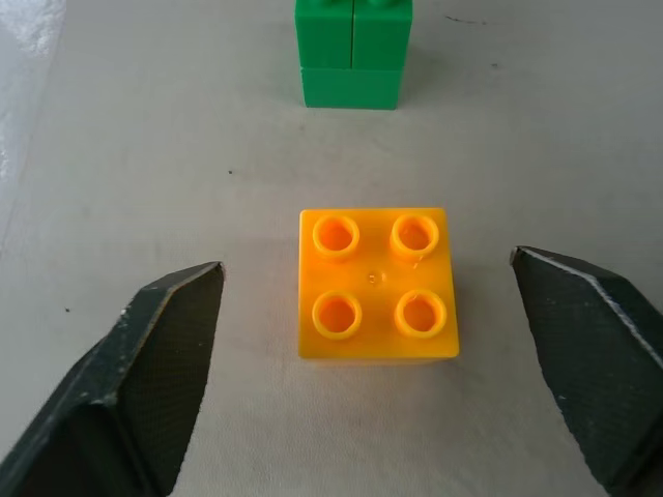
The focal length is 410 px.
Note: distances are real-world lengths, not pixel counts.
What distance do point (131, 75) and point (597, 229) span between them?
0.532 feet

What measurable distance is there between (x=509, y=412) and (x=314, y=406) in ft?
0.16

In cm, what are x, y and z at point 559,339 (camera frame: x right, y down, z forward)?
(4.5, 1.8, 8.0)

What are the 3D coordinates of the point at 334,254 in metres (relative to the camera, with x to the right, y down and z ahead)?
(0.001, 0.001, 0.090)

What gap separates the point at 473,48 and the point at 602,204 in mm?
69

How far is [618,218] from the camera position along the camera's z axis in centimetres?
12.0

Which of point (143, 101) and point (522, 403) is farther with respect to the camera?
point (143, 101)

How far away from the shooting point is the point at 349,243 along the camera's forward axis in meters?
0.09

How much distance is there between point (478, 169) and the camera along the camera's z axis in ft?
0.42

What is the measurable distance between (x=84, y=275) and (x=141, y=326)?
0.228ft

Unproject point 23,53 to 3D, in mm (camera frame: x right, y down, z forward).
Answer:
(-114, -73, 149)

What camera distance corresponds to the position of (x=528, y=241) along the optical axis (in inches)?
4.53

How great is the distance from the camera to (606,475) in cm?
6.5

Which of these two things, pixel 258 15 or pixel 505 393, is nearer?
pixel 505 393

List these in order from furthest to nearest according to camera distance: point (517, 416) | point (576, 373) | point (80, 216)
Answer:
point (80, 216) → point (517, 416) → point (576, 373)

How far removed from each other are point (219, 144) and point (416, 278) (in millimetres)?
82

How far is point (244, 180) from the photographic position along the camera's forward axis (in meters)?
0.13

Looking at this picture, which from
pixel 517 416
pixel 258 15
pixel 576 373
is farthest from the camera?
pixel 258 15

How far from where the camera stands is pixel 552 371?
0.08 metres

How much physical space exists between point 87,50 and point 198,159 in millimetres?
67

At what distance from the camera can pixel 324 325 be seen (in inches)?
3.49

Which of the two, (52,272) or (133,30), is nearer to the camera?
(52,272)

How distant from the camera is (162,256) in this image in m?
0.12
